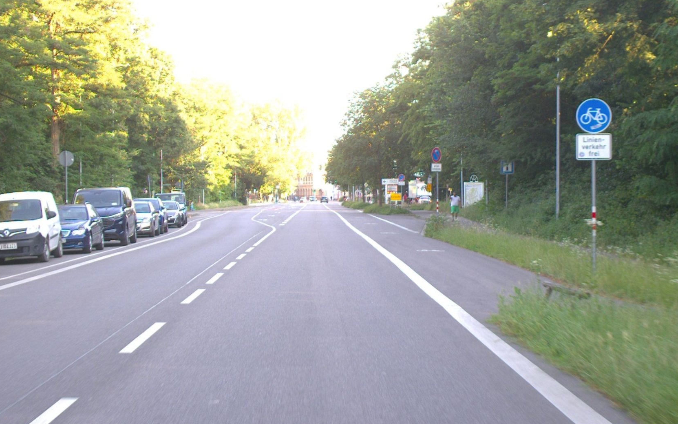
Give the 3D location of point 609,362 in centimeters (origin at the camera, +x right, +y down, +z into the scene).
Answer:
(205, 114, 1063)

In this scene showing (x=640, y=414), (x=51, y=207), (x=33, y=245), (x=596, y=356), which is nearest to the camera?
(x=640, y=414)

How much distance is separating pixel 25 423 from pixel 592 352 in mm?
5050

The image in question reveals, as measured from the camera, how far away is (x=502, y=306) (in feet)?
60.7

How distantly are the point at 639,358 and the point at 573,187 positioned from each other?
4422cm

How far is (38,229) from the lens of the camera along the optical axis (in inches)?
1358

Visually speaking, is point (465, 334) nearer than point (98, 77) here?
Yes

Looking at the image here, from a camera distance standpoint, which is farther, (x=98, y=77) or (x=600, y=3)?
(x=98, y=77)

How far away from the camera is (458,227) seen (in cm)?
4717

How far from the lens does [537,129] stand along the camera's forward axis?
61.6 metres

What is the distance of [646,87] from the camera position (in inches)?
1909

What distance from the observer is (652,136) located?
41.3 meters

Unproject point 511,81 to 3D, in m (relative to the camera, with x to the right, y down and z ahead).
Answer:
(7.46, -5.63, 60.48)

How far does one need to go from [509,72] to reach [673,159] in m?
24.2

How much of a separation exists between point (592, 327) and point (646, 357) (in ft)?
7.27

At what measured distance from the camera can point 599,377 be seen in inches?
436

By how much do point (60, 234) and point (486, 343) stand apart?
23385 mm

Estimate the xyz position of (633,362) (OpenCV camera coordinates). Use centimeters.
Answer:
(218, 110, 1037)

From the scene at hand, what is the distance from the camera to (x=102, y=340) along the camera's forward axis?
13.6 m

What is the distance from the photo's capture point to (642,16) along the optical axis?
41315mm

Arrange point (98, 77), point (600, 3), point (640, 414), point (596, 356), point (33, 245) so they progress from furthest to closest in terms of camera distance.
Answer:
point (98, 77) → point (600, 3) → point (33, 245) → point (596, 356) → point (640, 414)

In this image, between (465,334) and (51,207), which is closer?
(465,334)

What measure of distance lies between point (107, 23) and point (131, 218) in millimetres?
34345
